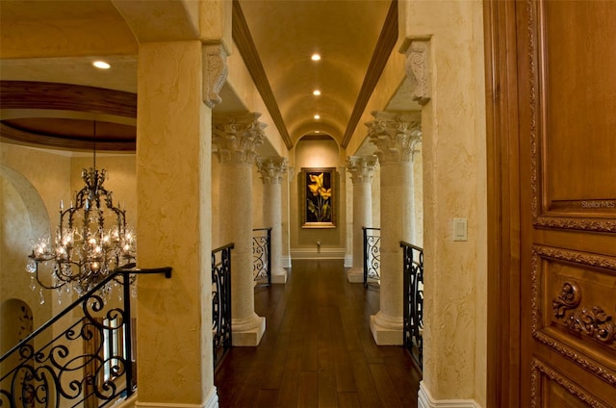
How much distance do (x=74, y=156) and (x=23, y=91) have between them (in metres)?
4.63

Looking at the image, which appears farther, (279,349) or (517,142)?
(279,349)

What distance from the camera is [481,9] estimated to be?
6.16 feet

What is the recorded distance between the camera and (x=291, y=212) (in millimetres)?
9719

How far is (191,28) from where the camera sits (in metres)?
2.00

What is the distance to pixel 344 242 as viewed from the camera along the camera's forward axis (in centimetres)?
953

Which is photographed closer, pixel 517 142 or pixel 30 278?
pixel 517 142

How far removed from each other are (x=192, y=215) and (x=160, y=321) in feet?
2.36

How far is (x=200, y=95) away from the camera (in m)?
2.08

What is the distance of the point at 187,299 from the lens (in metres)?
2.05

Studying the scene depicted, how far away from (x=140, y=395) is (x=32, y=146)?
20.4 ft

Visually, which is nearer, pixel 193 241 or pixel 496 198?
pixel 496 198

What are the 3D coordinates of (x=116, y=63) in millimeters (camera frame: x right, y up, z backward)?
(-1522, 1115, -2549)

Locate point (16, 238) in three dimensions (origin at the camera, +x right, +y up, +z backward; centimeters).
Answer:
(-582, -68, -639)

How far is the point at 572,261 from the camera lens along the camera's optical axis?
128 centimetres

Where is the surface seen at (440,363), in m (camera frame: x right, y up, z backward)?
(0.80, -0.97, -1.94)

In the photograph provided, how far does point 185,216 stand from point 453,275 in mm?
1725

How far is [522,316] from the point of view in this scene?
5.14 feet

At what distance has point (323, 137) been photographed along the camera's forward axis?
9.71 metres

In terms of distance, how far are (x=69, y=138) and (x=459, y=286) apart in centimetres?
694

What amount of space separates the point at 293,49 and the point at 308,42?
0.79 feet

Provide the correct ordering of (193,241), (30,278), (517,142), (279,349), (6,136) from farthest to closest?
1. (30,278)
2. (6,136)
3. (279,349)
4. (193,241)
5. (517,142)

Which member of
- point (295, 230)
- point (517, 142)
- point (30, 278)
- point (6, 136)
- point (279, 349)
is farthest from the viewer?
point (295, 230)
